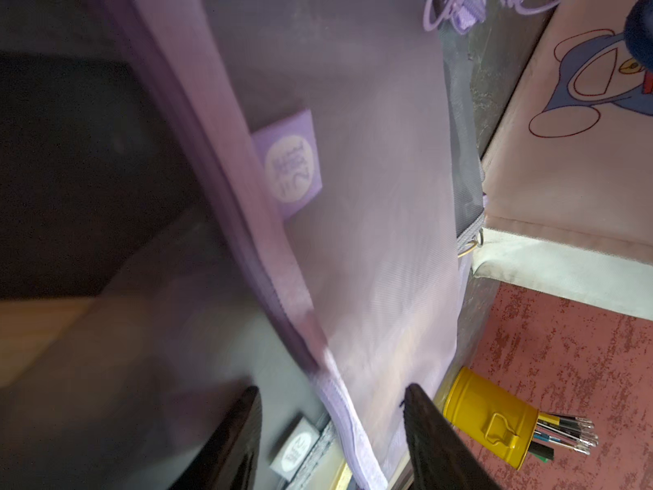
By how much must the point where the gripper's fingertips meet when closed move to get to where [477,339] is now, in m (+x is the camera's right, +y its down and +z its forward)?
(0.287, 0.120, 0.424)

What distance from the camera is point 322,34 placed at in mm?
73

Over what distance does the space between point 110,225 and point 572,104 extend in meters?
0.331

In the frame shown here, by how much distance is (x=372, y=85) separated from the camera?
8.9cm

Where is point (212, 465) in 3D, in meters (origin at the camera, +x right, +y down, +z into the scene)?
(-0.026, 0.047, 0.064)

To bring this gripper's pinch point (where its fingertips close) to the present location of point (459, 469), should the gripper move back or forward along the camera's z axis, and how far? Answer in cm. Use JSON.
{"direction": "back", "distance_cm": 3.5}

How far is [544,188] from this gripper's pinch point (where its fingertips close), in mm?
232

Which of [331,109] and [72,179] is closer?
[72,179]

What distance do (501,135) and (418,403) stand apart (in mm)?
254

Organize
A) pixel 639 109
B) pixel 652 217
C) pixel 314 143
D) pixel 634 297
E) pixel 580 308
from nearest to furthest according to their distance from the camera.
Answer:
1. pixel 314 143
2. pixel 652 217
3. pixel 639 109
4. pixel 634 297
5. pixel 580 308

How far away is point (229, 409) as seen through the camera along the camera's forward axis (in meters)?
0.085

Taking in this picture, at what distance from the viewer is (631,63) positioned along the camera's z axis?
211 millimetres

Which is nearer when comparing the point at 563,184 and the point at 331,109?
the point at 331,109

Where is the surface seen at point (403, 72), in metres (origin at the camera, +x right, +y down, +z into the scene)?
(0.028, -0.059, 0.099)

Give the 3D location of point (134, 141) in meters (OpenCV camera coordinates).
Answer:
(-0.043, -0.022, 0.063)

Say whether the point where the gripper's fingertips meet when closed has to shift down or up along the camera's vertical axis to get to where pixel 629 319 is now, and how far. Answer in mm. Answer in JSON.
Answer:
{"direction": "down", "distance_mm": 70}

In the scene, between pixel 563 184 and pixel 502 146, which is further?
pixel 502 146

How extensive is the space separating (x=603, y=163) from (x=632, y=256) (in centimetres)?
6.8

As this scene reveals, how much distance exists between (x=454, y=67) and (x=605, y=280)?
25.3 centimetres

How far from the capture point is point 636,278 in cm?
22.5

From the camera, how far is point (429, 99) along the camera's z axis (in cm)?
11.7

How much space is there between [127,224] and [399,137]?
3.63 inches

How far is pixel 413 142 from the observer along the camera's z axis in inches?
4.49

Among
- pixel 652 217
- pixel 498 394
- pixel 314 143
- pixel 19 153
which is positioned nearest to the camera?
pixel 19 153

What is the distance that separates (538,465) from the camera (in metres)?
0.528

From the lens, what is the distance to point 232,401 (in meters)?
0.086

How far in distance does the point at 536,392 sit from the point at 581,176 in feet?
1.677
